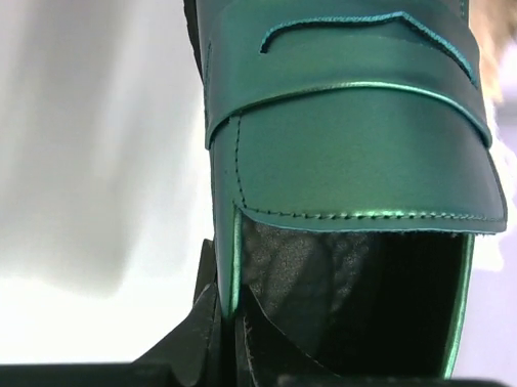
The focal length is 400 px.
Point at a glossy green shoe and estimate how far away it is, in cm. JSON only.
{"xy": [356, 187], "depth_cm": 8.5}
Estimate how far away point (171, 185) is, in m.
0.268
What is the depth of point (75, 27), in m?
0.201
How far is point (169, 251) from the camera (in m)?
0.278
